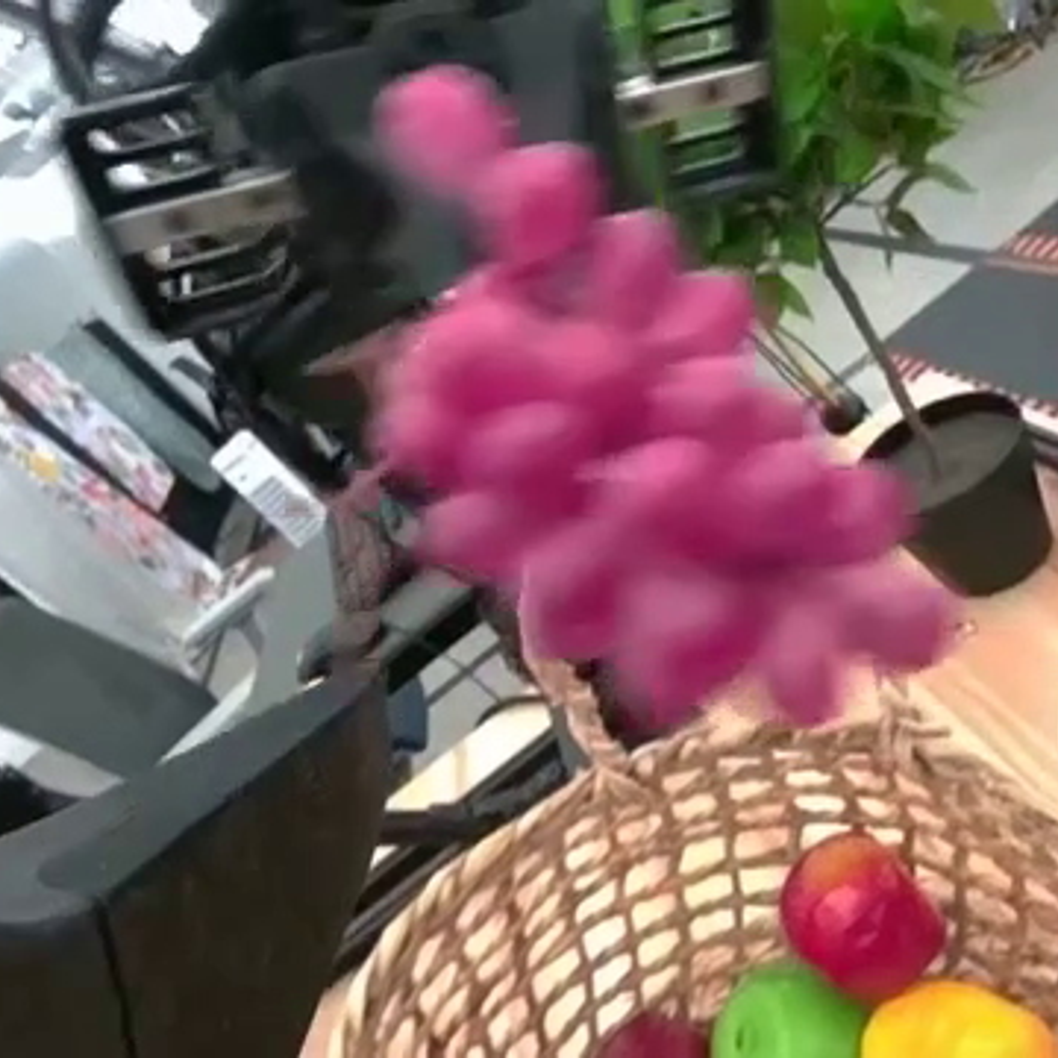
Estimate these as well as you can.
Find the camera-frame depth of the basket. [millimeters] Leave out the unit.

421

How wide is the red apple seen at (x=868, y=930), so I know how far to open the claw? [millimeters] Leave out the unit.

65

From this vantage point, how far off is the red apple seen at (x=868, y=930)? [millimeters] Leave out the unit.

368

